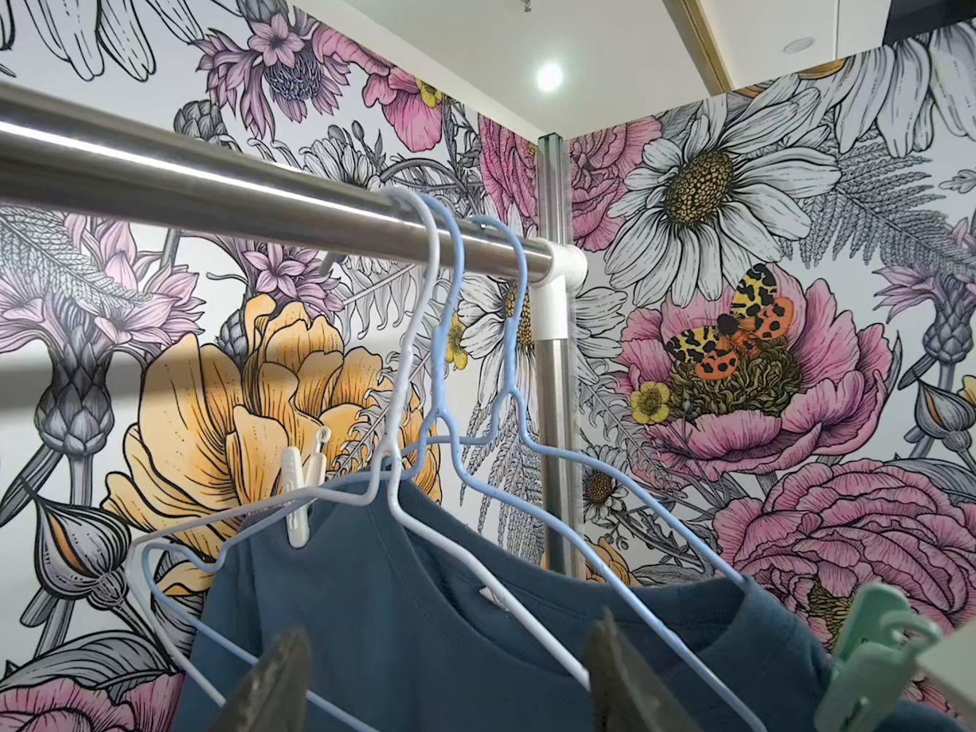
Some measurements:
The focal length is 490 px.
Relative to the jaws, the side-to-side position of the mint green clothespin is 129 mm to the right.
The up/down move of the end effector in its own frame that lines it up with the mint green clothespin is 56 mm down.
